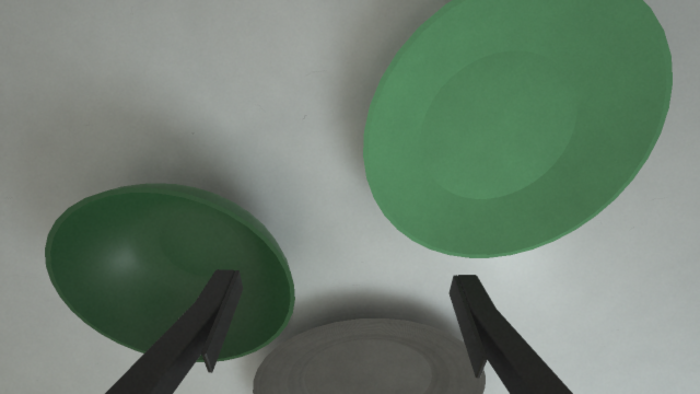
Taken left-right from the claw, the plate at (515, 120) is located 102 millimeters right.
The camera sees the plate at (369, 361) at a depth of 324 millimeters.
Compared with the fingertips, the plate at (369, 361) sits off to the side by 19 millimeters right.
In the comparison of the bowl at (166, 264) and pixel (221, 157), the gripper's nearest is pixel (221, 157).
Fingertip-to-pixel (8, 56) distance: 223 millimeters.
